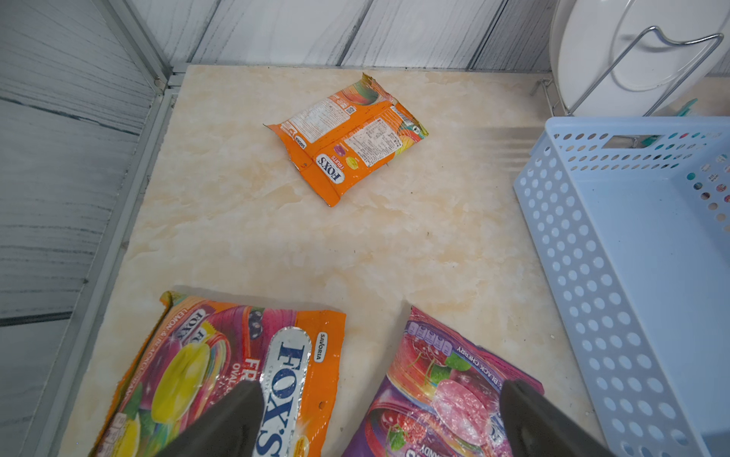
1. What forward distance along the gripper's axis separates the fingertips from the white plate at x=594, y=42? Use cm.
26.8 cm
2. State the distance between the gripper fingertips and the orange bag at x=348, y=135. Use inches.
10.8 in
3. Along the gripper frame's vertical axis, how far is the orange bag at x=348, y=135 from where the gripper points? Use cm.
5.5 cm up
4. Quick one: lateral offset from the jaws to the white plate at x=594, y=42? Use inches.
9.2 in to the right
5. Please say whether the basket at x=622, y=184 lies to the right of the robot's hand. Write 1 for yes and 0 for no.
1
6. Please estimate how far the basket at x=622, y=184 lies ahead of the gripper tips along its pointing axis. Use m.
0.265 m
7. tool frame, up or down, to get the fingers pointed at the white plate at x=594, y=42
up
